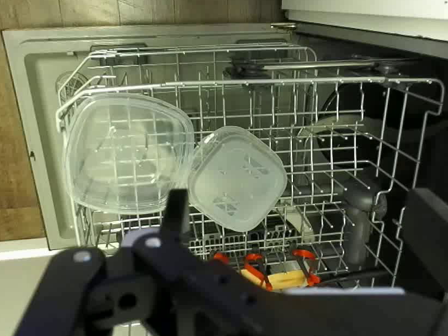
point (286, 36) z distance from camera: 1.04 metres
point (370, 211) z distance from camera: 0.75 metres
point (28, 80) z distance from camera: 0.94 metres
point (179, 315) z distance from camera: 0.10 metres
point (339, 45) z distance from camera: 0.89 metres
